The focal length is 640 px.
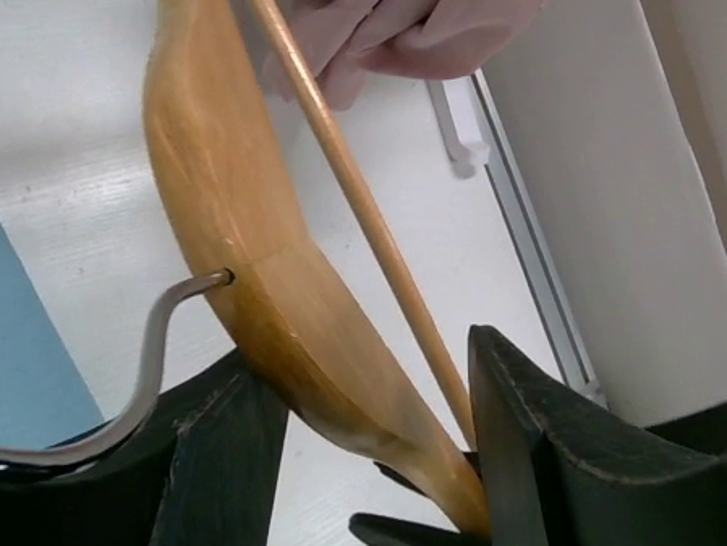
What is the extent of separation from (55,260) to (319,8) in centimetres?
22.2

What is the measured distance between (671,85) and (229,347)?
1.448 feet

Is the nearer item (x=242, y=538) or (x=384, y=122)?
(x=242, y=538)

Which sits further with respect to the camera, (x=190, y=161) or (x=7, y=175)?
(x=7, y=175)

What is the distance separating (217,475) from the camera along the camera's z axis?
0.092 m

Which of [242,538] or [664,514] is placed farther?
[242,538]

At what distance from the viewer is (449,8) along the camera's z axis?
11.88 inches

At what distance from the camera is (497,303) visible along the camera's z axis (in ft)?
1.914

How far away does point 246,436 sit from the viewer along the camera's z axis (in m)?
0.108

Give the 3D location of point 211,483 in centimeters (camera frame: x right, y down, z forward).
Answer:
(-2.1, 2.9, 8.9)

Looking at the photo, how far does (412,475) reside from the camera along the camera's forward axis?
0.153 meters

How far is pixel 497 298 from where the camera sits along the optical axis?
1.918 ft

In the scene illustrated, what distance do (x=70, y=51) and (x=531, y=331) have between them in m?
0.444

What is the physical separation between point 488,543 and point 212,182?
133 mm

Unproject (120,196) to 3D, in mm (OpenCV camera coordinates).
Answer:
(-160, -51, 429)

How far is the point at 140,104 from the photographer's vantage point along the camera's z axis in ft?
1.462

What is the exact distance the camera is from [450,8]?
30.1 centimetres
